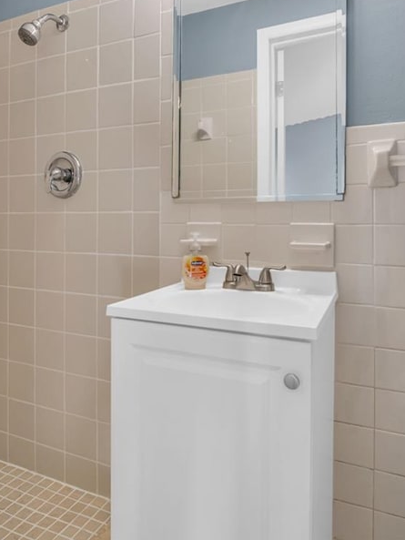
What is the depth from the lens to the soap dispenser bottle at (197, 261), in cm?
143.1
